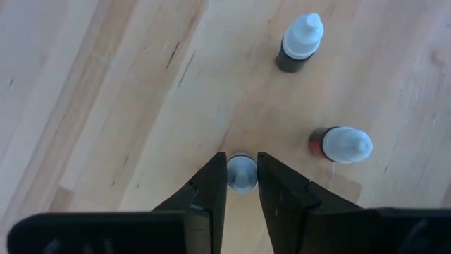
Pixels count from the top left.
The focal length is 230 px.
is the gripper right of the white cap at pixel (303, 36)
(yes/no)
no
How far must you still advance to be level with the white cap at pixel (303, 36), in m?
roughly 0.016 meters
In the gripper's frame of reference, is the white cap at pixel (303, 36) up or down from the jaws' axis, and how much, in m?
up 0.057 meters
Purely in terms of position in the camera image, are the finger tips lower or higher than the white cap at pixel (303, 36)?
lower
